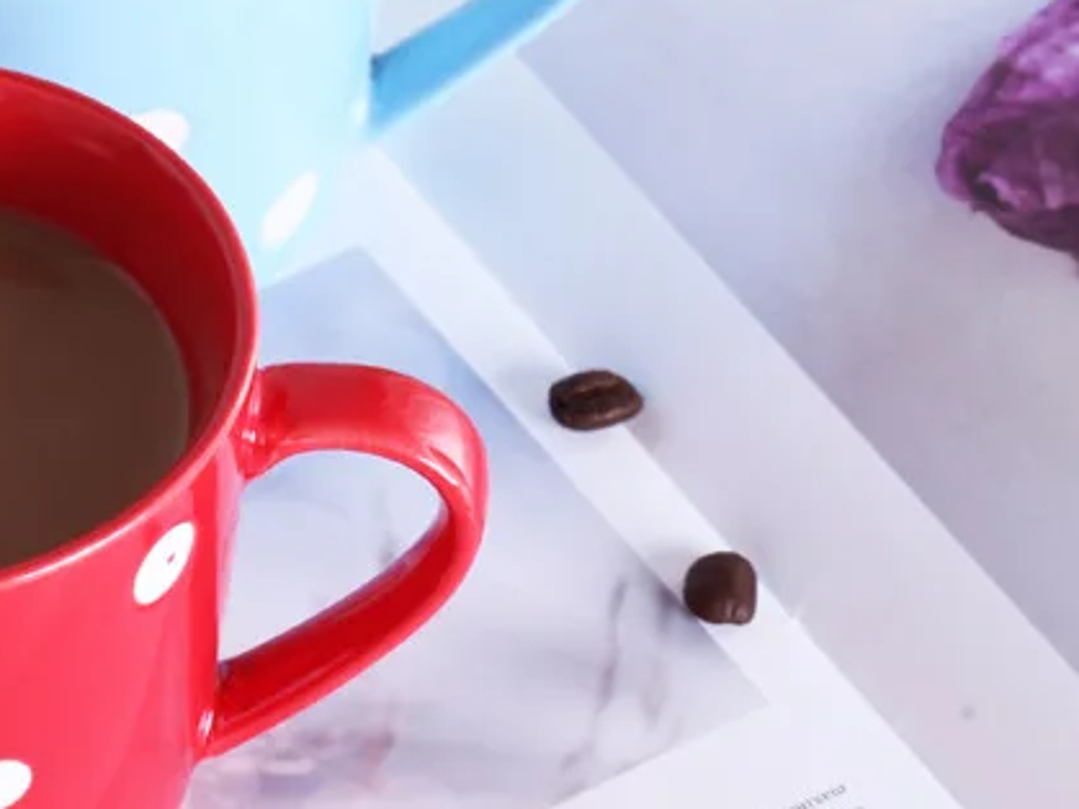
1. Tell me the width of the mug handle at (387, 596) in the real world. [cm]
about 2.8 cm
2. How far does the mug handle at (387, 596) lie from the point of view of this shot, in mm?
about 539 mm
